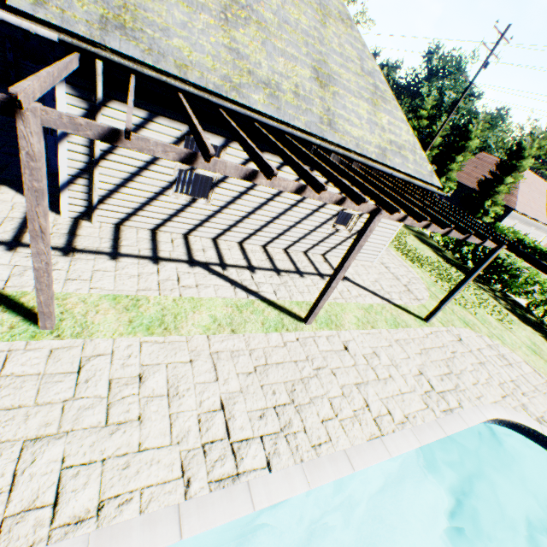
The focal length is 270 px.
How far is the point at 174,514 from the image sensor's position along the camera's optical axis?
2957 mm

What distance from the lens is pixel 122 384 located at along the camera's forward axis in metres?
3.83

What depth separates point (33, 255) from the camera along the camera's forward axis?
10.8ft

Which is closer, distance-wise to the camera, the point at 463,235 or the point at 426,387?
the point at 463,235

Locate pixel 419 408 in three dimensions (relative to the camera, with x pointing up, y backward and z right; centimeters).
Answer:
(-280, -565, 301)

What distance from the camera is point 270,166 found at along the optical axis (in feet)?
11.2

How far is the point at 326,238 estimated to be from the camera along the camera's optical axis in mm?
9336

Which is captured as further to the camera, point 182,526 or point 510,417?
point 510,417

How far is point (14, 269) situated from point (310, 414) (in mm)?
5524

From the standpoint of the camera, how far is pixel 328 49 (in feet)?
24.6

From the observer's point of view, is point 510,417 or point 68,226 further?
point 510,417

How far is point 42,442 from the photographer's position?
3033mm

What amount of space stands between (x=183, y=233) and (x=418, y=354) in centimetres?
701

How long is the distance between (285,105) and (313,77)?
1513 mm

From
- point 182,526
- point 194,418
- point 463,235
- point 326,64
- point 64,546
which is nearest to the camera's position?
point 64,546

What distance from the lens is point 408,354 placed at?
23.1 feet

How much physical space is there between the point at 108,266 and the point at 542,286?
57.8ft

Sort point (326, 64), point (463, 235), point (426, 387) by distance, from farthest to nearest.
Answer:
1. point (326, 64)
2. point (426, 387)
3. point (463, 235)

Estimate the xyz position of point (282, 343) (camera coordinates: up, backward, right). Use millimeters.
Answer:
(-1433, -5625, 185)

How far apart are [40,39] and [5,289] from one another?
13.5 ft

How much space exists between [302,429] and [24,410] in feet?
12.0

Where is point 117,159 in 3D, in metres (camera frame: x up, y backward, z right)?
(2.39, -5.72, -3.26)

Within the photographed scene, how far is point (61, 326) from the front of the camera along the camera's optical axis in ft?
13.6
